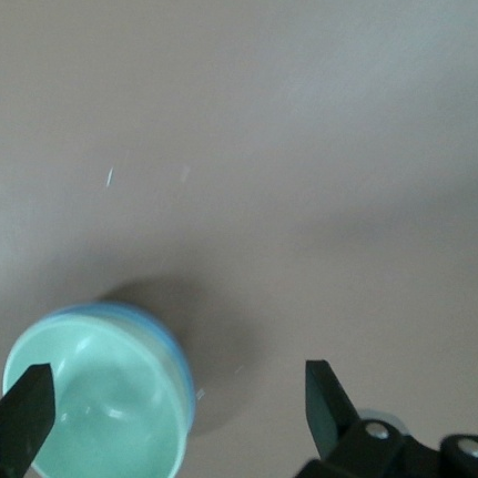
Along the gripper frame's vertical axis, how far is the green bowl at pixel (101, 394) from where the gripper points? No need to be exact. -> Go 3 inches down.
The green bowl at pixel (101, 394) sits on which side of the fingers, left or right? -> For the green bowl at pixel (101, 394), it's left.
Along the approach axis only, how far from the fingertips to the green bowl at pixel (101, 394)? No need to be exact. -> About 4 inches along the axis.
